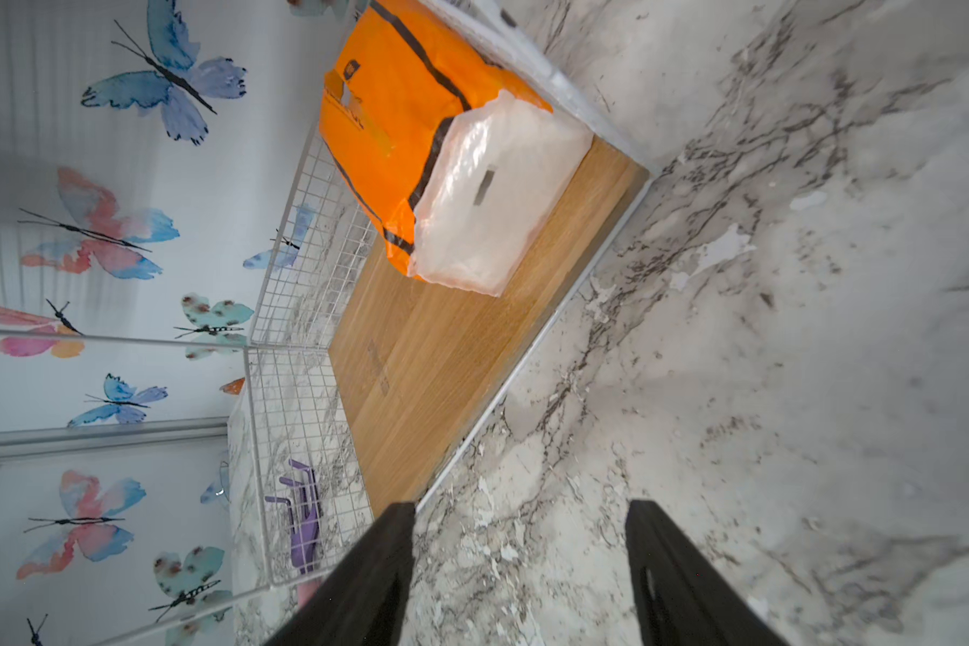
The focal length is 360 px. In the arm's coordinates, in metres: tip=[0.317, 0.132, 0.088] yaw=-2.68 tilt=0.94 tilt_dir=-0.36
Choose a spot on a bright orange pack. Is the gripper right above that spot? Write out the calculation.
Bright orange pack: at (409, 75)
Where the gripper would land: (645, 474)
Gap right in the picture ≈ -0.051 m
Gap up in the picture ≈ 0.152 m
Picture right, in the arm's axes = (cos(yaw), sin(yaw)) = (cos(-2.68), sin(-2.68)) = (-0.895, -0.445)
Picture up, in the arm's axes = (-sin(yaw), cos(yaw)) = (0.445, -0.895)
Move = gap right × picture right + gap up × picture up = -0.051 × (-0.895, -0.445) + 0.152 × (0.445, -0.895) = (0.113, -0.113) m
New position = tip + move = (0.317, 0.132) + (0.113, -0.113) = (0.430, 0.019) m
Length of the move = √(0.113² + (-0.113)²) = 0.160 m
Lined up (within 0.02 m)? 0.160 ≥ 0.02, so no
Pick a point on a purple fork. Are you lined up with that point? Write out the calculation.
Purple fork: at (309, 510)
Where the gripper would land: (645, 474)
Gap right in the picture ≈ -0.373 m
Gap up in the picture ≈ -0.090 m
Picture right, in the arm's axes = (cos(yaw), sin(yaw)) = (cos(-2.68), sin(-2.68)) = (-0.895, -0.445)
Picture up, in the arm's axes = (-sin(yaw), cos(yaw)) = (0.445, -0.895)
Move = gap right × picture right + gap up × picture up = -0.373 × (-0.895, -0.445) + (-0.090) × (0.445, -0.895) = (0.294, 0.247) m
New position = tip + move = (0.317, 0.132) + (0.294, 0.247) = (0.611, 0.379) m
Length of the move = √(0.294² + 0.247²) = 0.384 m
Lined up (within 0.02 m)? 0.384 ≥ 0.02, so no
